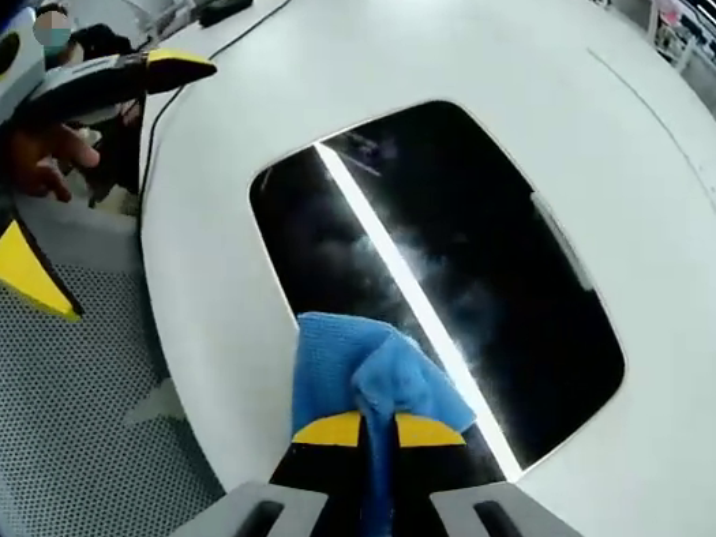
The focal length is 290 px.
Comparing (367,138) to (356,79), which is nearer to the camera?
(367,138)

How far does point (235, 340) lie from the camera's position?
5.74 inches

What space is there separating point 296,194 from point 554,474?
0.742 feet

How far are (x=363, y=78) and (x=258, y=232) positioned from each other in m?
0.153

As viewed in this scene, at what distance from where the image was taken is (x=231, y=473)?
12.2 centimetres

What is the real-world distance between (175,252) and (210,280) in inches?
1.58

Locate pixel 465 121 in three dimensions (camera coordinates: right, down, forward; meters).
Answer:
(0.073, -0.103, 0.171)

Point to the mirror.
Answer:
[456,267]

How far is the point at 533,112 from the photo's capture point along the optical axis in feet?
0.588

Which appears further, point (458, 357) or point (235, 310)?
point (235, 310)

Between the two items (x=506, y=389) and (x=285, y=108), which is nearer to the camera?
(x=506, y=389)

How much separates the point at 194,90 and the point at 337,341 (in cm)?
29.8

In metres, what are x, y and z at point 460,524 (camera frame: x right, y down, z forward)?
(0.021, 0.053, 0.039)

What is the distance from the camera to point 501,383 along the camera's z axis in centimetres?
12.1

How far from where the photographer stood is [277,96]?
7.98 inches

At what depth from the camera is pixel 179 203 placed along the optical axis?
7.06 inches

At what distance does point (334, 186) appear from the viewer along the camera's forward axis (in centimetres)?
16.3

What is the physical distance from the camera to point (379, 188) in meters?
0.160
